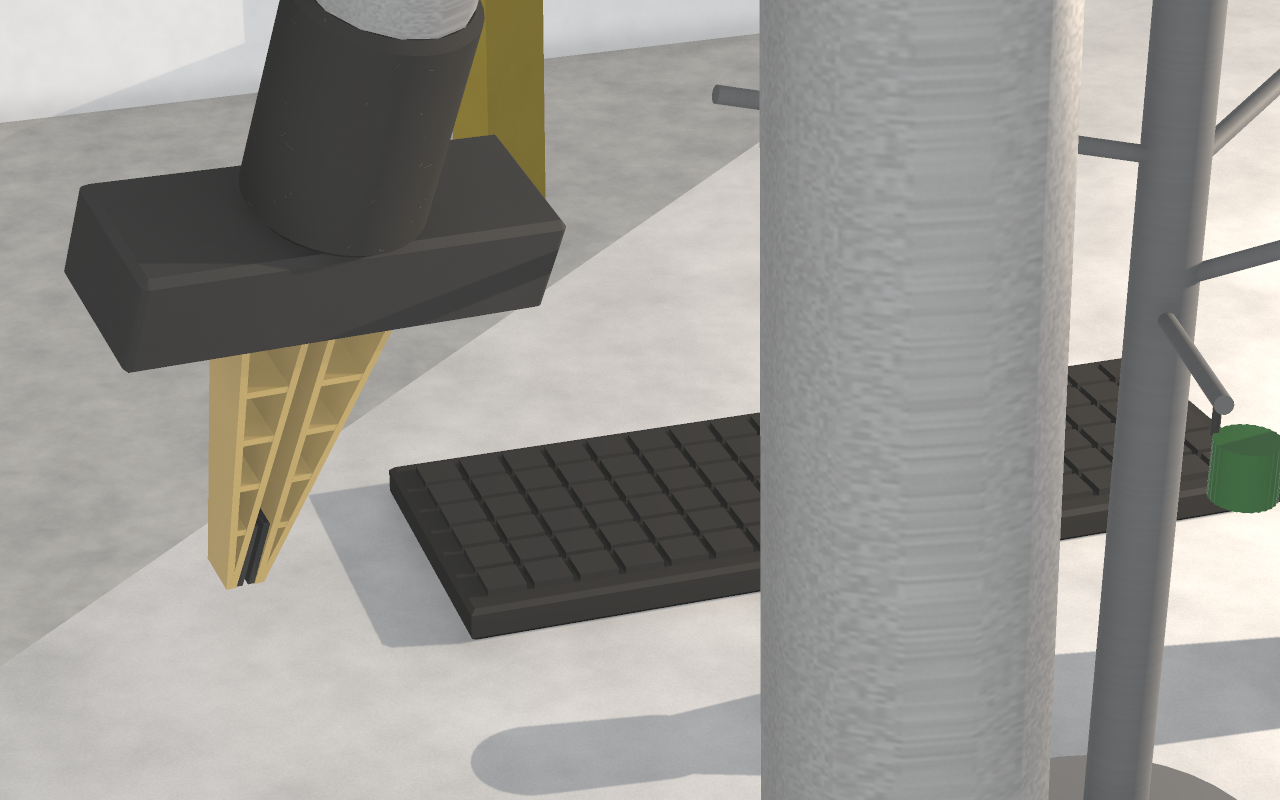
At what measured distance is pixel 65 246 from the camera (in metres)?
3.085

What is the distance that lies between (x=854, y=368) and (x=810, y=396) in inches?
0.42

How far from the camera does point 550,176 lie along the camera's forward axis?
3279 millimetres

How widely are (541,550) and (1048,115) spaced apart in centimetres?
71.7

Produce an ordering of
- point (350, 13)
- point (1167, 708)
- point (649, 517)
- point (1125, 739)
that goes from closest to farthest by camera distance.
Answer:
point (350, 13)
point (1125, 739)
point (1167, 708)
point (649, 517)

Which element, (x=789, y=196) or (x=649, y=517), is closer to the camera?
(x=789, y=196)

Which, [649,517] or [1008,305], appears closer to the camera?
[1008,305]

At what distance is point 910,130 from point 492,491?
765mm

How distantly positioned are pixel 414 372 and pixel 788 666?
235.3cm

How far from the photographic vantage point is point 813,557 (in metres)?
0.445

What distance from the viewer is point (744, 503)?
115.8 centimetres

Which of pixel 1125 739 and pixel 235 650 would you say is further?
pixel 235 650

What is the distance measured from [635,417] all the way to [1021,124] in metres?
0.854

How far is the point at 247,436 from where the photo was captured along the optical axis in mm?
860

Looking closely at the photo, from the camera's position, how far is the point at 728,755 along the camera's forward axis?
3.332ft

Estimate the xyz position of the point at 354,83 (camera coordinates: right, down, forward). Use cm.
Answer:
(-7.8, -8.6, 76.0)

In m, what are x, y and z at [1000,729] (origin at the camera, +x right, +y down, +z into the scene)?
(0.059, 0.054, 0.454)

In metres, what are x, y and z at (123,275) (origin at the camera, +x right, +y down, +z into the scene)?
(-0.144, -0.035, 0.779)

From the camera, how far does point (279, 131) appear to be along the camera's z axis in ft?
2.561

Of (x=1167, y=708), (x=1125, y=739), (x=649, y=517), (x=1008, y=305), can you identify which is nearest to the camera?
(x=1008, y=305)

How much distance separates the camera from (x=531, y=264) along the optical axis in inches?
33.43

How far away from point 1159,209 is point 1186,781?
0.243 meters

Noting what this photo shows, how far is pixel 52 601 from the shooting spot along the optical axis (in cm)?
238.4
